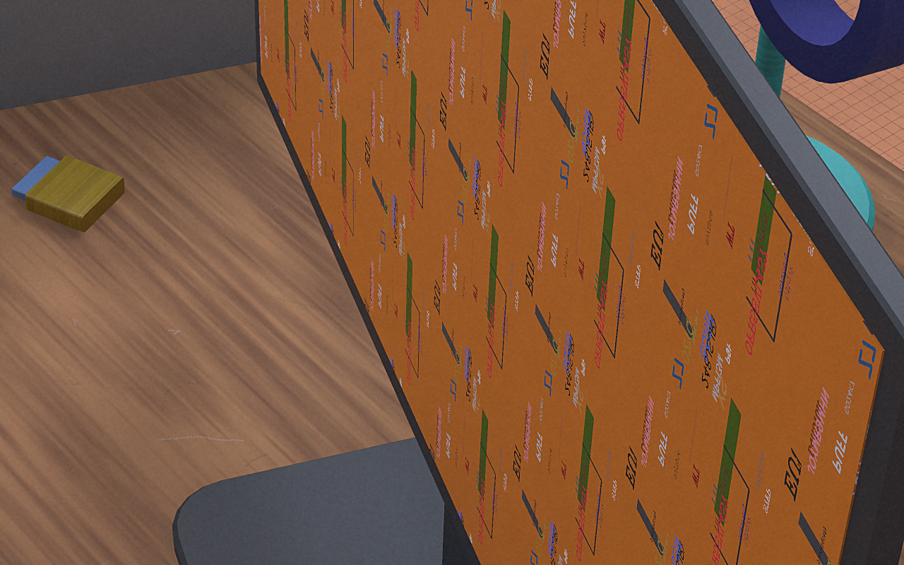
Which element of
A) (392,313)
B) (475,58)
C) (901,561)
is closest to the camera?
(475,58)

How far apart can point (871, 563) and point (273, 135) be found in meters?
0.668

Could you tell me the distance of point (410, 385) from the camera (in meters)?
0.846

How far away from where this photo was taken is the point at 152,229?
1074mm

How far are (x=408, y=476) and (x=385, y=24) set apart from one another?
23.8 cm

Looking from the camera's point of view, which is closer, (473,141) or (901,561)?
(473,141)

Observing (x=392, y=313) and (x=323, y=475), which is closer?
(x=392, y=313)

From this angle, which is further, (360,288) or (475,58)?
(360,288)

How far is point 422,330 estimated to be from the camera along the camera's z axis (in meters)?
0.813

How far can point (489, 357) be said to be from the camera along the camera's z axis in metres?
0.737

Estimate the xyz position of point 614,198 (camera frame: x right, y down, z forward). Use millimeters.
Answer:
(40, -21, 595)

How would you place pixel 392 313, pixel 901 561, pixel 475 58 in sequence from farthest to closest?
pixel 901 561 → pixel 392 313 → pixel 475 58

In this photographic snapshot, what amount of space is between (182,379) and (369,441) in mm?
86

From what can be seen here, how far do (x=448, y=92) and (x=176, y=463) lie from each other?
30.0 cm

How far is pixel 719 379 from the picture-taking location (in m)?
0.550

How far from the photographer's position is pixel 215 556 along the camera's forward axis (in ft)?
3.019

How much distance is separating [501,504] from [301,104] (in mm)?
231

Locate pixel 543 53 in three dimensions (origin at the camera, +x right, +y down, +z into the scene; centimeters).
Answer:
(2.4, -6.0, 62.7)

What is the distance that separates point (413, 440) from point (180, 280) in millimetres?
147

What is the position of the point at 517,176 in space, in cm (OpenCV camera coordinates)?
(1.8, -3.0, 67.1)

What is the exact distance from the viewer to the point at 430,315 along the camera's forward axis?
79.9 cm

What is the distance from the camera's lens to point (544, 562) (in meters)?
0.724

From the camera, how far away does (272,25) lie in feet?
3.125
